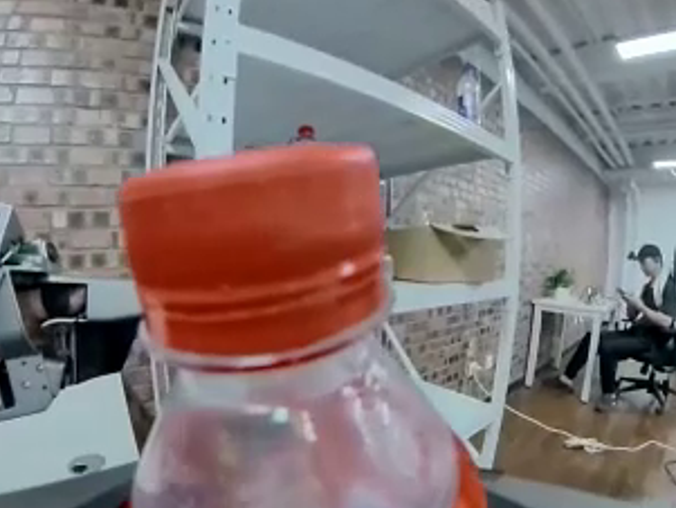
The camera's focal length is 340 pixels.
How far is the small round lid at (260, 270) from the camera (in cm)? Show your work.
Real size ≈ 3.8 cm
Edge pixels: (244, 154), (272, 352)
Size in the image = sqrt((272 - 244)^2 + (352 - 154)^2) = 200 px
Distance = focal length * real size / size in the image = 340 * 3.8 / 200 = 6.5 cm
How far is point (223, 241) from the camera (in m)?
0.060
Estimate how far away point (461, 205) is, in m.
1.886
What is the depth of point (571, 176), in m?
3.161
